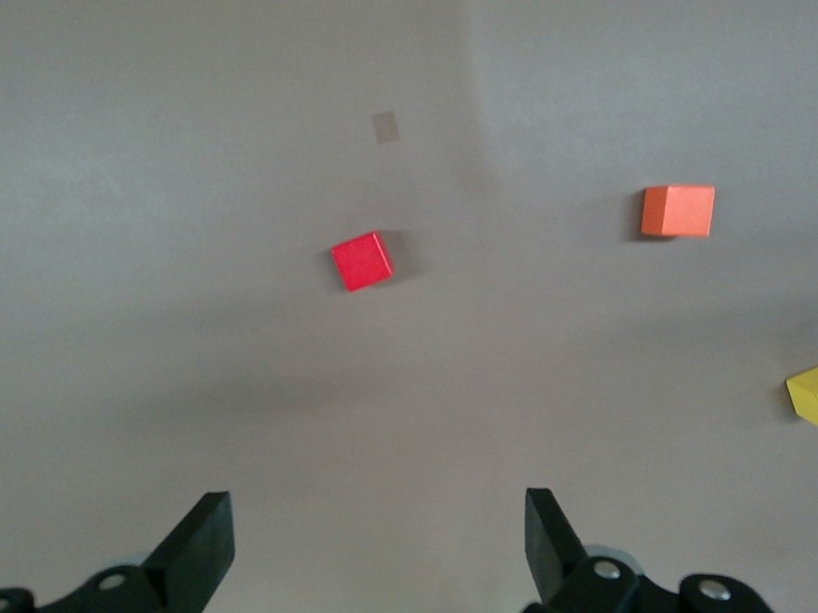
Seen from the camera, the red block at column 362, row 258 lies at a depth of 49.5 centimeters.
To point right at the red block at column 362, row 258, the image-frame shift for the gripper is up.
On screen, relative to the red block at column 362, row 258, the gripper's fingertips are lower.
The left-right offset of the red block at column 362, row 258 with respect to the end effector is 4.1 centimeters left.
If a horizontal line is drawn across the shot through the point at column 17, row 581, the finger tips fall above it.
